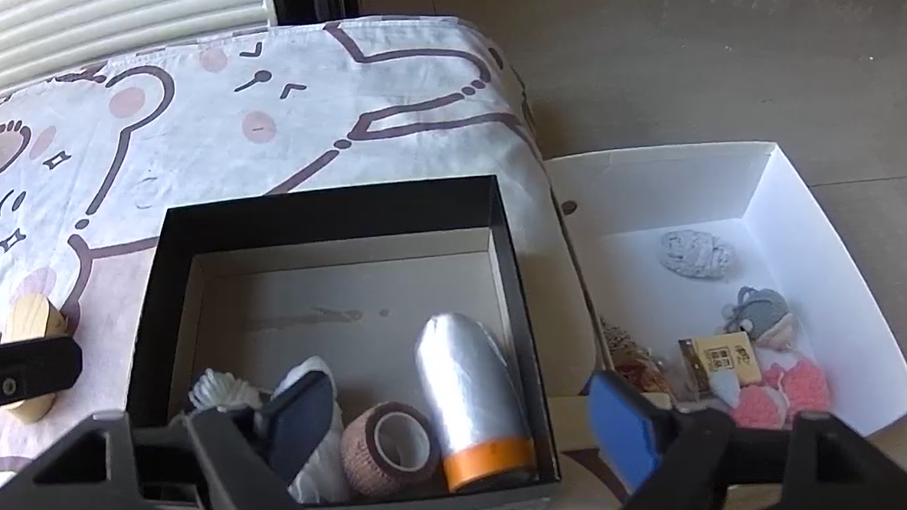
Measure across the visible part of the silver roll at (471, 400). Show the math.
Actual span ≈ 4.3 cm
Edge pixels: (432, 410), (515, 389)
Apparent span = √((515 - 432)² + (410 - 389)²) = 86 px
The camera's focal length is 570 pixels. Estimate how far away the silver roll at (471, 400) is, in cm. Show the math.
Distance = focal length × actual span / apparent span = 570 × 4.3 / 86 = 28.5 cm
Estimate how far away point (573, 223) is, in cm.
57.9
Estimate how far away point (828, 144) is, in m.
0.73
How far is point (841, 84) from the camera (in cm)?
84.2
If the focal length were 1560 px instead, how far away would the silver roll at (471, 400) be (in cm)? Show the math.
Distance = focal length × actual span / apparent span = 1560 × 4.3 / 86 = 78.0 cm
